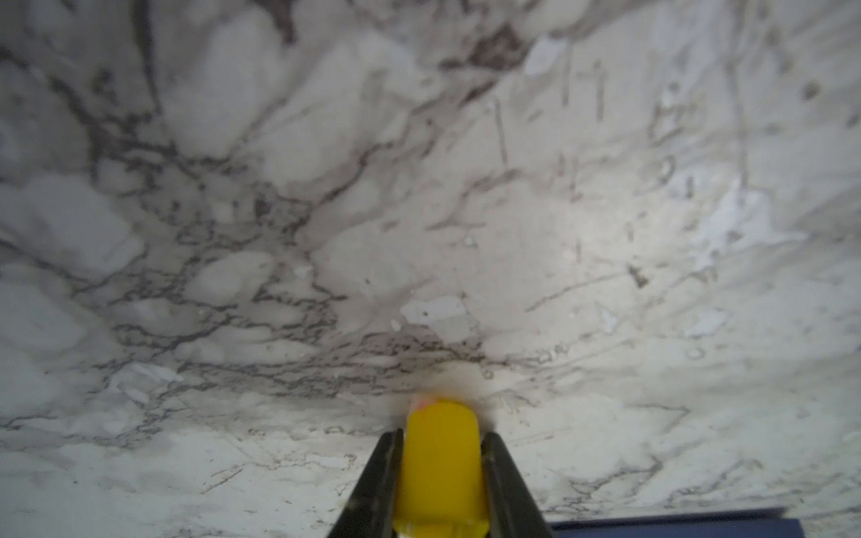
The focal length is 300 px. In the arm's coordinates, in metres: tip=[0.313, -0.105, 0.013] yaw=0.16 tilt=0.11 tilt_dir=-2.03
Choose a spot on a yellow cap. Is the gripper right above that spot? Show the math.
Yellow cap: pixel (440, 465)
Going straight down, the gripper lands at: (435, 434)
Gap right in the image ≈ 0.003 m
Gap up in the image ≈ 0.017 m, ignoring height (the point only appears below the landing spot because of the viewpoint)
Image right, in the arm's axes = (cos(yaw), sin(yaw)) = (cos(0.16), sin(0.16)) = (0.987, 0.159)
Image up, in the arm's axes = (-sin(yaw), cos(yaw)) = (-0.159, 0.987)
Move = gap right * image right + gap up * image up = 0.003 * (0.987, 0.159) + 0.017 * (-0.159, 0.987) = (0.000, 0.017) m
Target = tip + move = (0.313, -0.105) + (0.000, 0.017) = (0.313, -0.088) m
Length of the move = sqrt(0.000^2 + 0.017^2) = 0.017 m
Lined up (within 0.02 m)? 0.017 < 0.02, so yes
